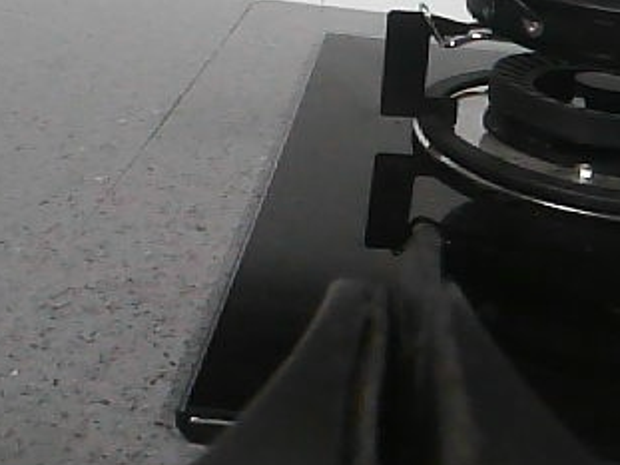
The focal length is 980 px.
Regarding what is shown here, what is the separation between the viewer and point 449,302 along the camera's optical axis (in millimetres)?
110

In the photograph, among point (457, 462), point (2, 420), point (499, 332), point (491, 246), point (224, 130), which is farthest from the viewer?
point (224, 130)

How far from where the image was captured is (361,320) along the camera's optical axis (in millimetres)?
106

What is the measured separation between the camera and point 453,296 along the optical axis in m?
0.111

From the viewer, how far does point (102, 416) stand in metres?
0.270

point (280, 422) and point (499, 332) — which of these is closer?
point (280, 422)

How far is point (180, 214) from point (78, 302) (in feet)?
0.236

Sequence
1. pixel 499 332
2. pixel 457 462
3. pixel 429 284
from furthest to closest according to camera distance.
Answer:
1. pixel 499 332
2. pixel 429 284
3. pixel 457 462

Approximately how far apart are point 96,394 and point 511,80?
242 mm

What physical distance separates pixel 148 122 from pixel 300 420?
0.397m

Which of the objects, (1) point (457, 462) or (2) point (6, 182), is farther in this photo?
(2) point (6, 182)

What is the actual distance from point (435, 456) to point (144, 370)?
0.216 meters

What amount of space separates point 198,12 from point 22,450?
45.3 cm

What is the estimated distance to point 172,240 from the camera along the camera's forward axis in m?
0.361

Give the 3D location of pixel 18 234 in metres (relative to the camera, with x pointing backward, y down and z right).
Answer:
(-0.359, 0.000, -0.101)

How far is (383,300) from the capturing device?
0.115m

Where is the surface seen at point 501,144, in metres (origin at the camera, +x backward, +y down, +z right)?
(-0.436, -0.039, 0.086)

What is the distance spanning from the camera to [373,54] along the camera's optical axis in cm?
59.3

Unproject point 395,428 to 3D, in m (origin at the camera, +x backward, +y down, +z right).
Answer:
(-0.105, 0.020, 0.009)

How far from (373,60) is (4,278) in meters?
0.309

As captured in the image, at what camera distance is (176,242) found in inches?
14.17

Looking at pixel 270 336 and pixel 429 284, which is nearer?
pixel 429 284

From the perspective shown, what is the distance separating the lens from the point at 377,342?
104 millimetres
